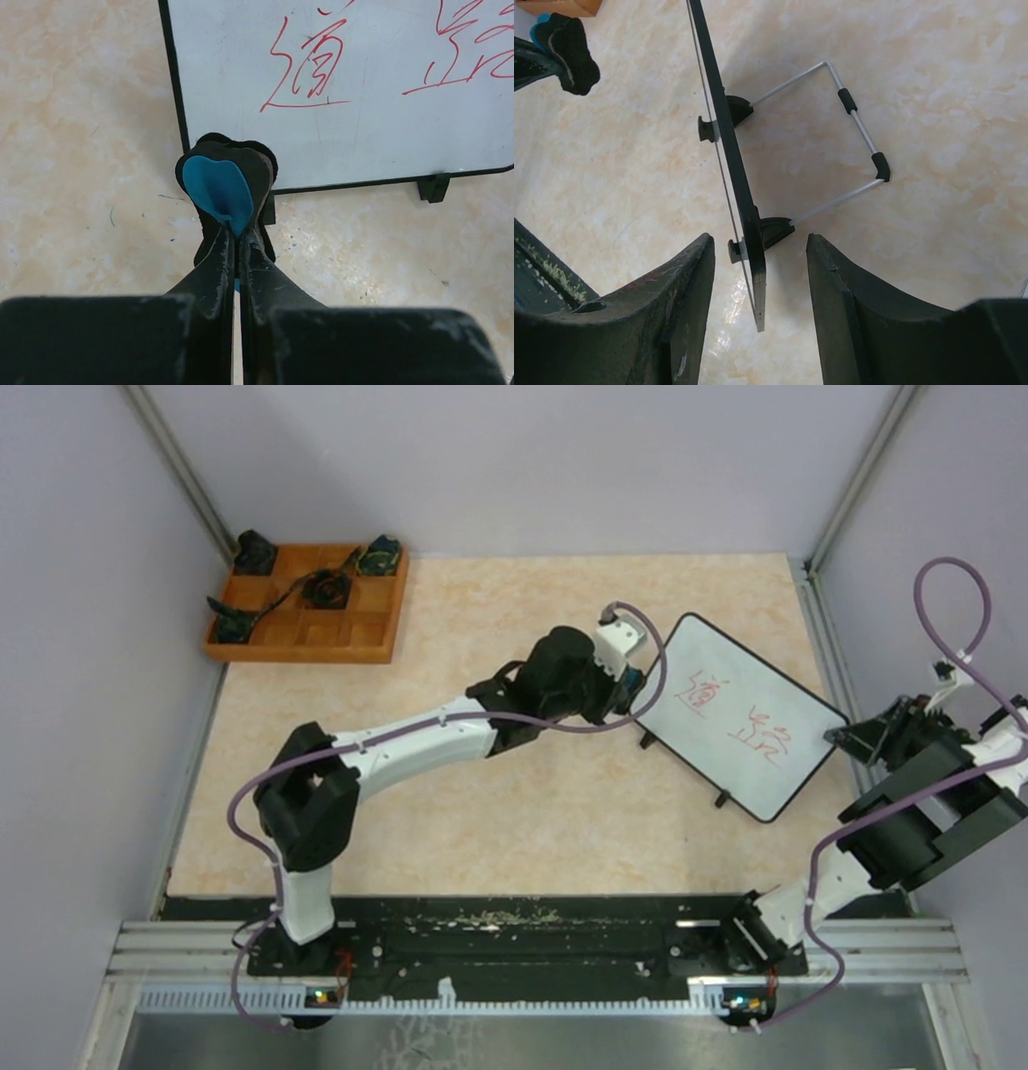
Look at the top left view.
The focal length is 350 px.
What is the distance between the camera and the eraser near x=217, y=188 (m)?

Approx. 0.122 m.

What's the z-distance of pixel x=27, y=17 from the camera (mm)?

Approx. 349 mm.

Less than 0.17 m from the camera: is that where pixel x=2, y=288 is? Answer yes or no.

No.

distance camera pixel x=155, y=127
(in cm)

Approx. 33.2 cm.

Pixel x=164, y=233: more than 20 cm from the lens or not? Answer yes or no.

Yes.

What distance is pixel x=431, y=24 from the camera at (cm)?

Approx. 22.8 cm.

